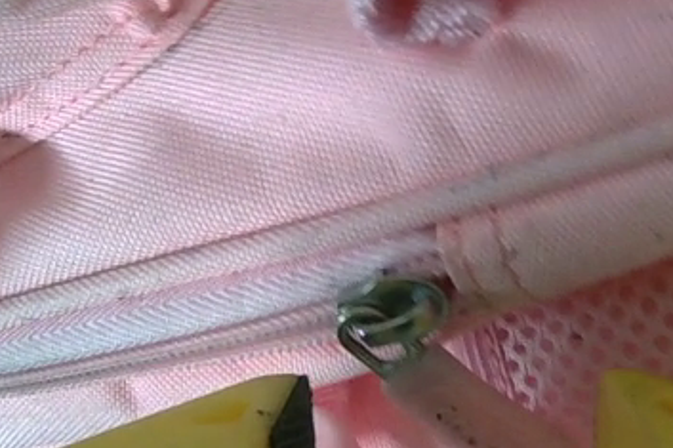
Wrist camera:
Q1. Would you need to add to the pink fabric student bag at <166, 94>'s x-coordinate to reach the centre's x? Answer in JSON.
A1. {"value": "yes"}

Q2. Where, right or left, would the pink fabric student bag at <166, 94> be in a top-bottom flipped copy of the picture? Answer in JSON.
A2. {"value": "left"}

